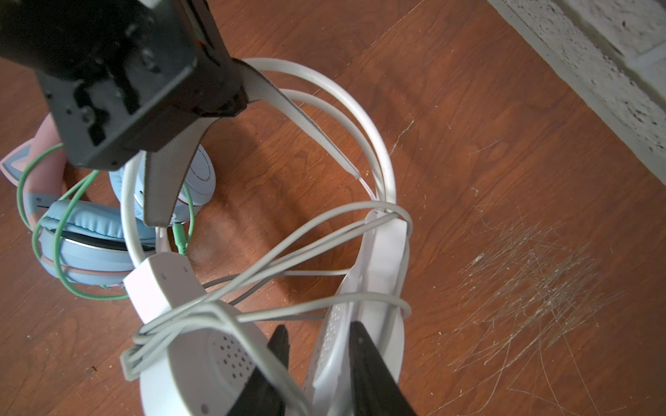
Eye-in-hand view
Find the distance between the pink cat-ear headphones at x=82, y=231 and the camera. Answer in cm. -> Looks like 18.1 centimeters.
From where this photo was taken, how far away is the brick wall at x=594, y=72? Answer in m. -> I'd estimate 0.268 meters.
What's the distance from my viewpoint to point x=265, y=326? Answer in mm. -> Around 244 millimeters.
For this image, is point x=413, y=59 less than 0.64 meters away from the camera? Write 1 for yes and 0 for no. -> 1
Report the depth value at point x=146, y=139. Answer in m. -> It's about 0.093 meters away.
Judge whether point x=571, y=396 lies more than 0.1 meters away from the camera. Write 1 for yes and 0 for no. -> 1
